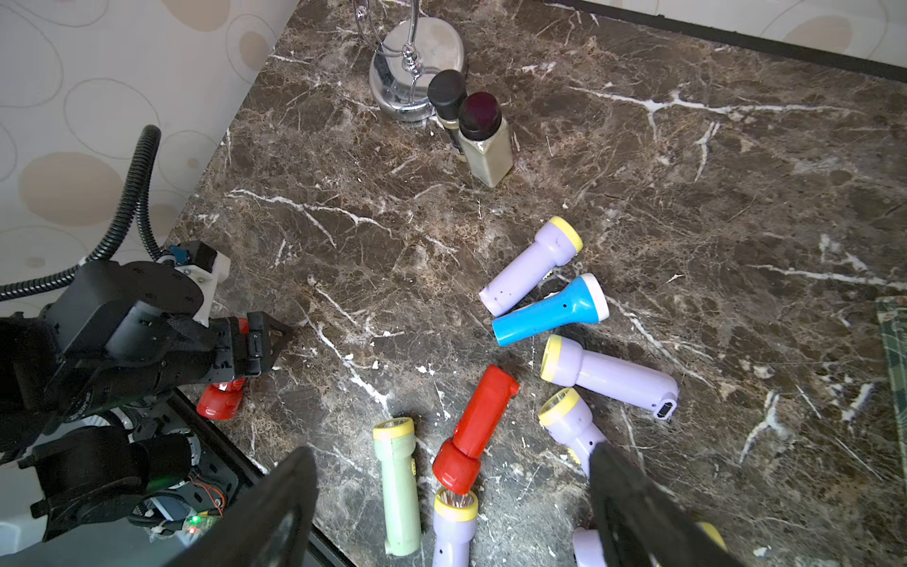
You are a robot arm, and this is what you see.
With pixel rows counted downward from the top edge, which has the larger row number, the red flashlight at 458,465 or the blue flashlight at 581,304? The red flashlight.
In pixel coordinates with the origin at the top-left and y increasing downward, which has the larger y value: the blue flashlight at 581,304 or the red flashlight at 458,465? The red flashlight.
